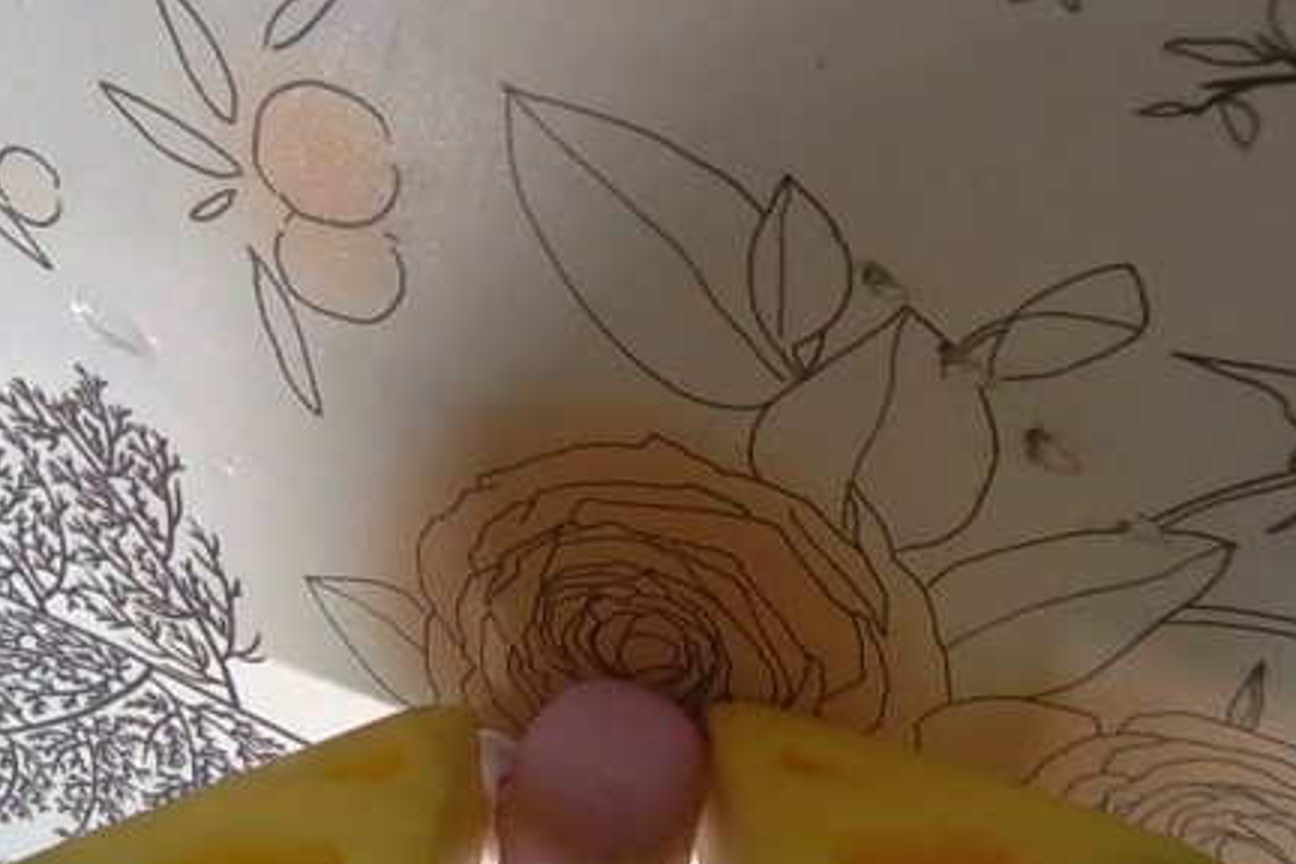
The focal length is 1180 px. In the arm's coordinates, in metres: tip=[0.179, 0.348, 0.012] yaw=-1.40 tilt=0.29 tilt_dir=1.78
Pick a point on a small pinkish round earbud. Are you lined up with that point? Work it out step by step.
Small pinkish round earbud: at (607, 802)
Going straight down, the gripper lands at: (587, 754)
Error right in the image ≈ 0.004 m
Error up in the image ≈ 0.003 m
Image right, in the arm's axes = (cos(yaw), sin(yaw)) = (cos(-1.40), sin(-1.40)) = (0.170, -0.985)
Image up, in the arm's axes = (-sin(yaw), cos(yaw)) = (0.985, 0.170)
Move = error right × image right + error up × image up = 0.004 × (0.170, -0.985) + 0.003 × (0.985, 0.170) = (0.004, -0.003) m
New position = tip + move = (0.179, 0.348) + (0.004, -0.003) = (0.183, 0.345) m
Length of the move = √(0.004² + (-0.003)²) = 0.005 m
Lined up (within 0.02 m)? 0.005 < 0.02, so yes
